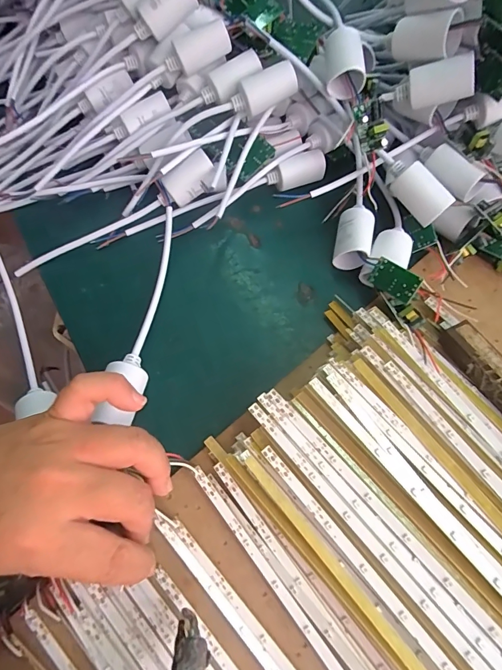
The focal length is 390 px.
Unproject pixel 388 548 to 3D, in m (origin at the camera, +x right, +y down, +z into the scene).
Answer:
(0.069, 0.107, 0.197)

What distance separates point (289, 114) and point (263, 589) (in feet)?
1.218

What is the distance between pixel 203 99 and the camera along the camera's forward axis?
0.329 m

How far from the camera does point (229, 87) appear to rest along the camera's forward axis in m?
0.321

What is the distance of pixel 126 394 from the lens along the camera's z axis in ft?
0.676

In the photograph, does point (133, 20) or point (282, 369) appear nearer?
point (282, 369)

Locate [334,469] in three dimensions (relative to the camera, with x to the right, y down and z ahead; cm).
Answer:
(4.5, 7.3, 21.4)

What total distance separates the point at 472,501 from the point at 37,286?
1.518ft

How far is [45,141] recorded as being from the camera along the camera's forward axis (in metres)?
0.374

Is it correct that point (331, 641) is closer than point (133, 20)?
Yes

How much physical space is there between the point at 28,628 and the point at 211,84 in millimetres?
389

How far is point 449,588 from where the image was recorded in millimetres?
190

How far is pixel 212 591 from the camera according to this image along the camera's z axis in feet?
0.705

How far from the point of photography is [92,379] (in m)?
0.199

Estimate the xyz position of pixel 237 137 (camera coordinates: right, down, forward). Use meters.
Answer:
(-0.011, -0.167, 0.334)

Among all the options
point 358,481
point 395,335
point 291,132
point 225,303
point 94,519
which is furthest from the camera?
point 291,132

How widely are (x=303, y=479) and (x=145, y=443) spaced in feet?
0.285

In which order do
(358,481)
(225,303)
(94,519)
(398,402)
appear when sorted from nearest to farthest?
(94,519) → (358,481) → (398,402) → (225,303)

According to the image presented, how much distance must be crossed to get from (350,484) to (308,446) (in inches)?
1.16

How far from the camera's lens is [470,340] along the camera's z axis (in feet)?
0.854

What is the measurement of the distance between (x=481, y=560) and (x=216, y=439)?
0.154 metres

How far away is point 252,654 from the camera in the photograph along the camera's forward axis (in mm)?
202

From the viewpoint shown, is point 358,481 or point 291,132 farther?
point 291,132
